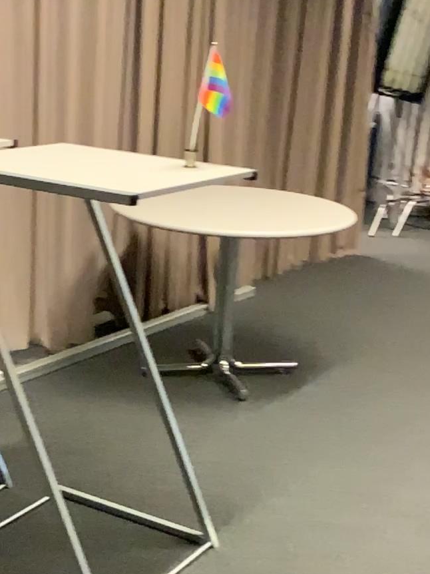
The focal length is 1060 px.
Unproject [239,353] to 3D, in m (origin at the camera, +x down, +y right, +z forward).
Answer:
(0.30, 0.11, 4.82)

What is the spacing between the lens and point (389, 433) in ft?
13.3

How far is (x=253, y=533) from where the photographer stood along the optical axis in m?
3.16

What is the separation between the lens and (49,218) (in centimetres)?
465

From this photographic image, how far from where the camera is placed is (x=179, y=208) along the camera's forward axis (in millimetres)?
2826

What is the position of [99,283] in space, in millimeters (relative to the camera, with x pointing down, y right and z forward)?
(-16, -528, 4872)

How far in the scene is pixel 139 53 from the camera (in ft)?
15.7

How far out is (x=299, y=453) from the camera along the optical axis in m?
3.78

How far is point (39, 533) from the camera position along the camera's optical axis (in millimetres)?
3041

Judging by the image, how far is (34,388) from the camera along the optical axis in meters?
4.24

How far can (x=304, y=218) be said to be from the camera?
3200mm
